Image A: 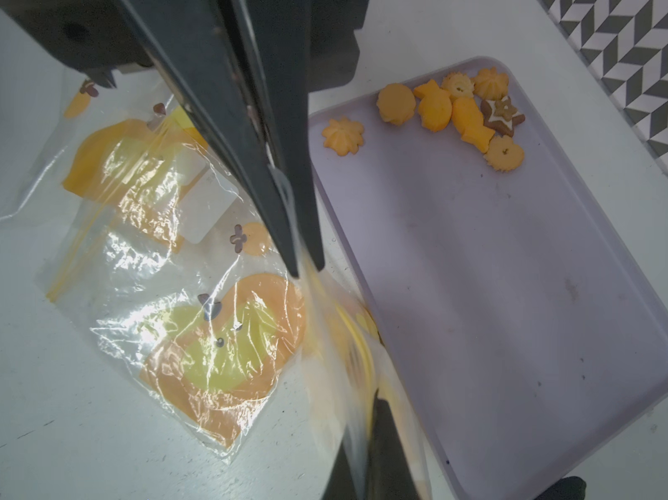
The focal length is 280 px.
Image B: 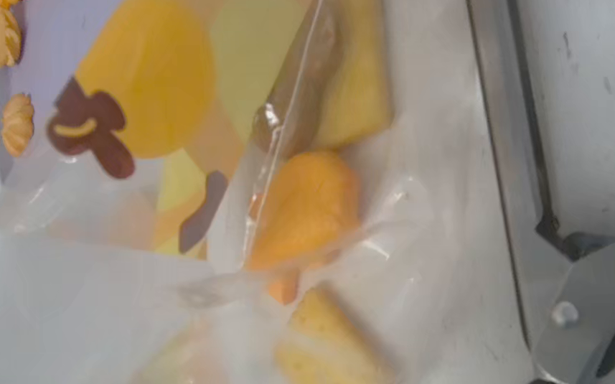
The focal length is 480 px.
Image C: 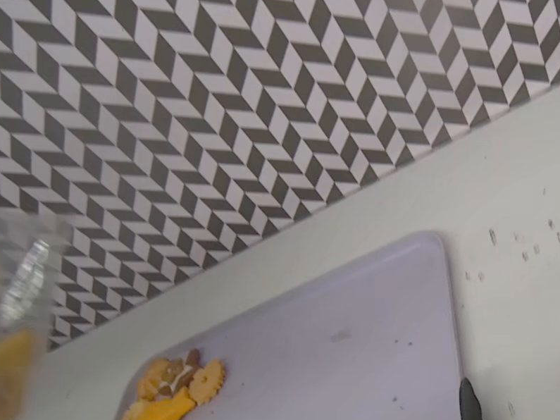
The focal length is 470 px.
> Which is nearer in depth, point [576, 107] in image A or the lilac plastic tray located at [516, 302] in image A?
the lilac plastic tray located at [516, 302] in image A
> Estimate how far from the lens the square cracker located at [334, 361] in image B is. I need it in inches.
~5.9 in
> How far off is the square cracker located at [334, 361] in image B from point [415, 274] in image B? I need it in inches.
~1.5 in
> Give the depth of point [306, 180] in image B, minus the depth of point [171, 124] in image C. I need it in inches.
-17.0 in
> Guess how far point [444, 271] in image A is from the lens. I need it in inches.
~11.1 in
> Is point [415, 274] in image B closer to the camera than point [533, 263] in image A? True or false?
true
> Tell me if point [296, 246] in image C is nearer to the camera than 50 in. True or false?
true
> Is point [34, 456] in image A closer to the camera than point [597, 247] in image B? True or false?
false
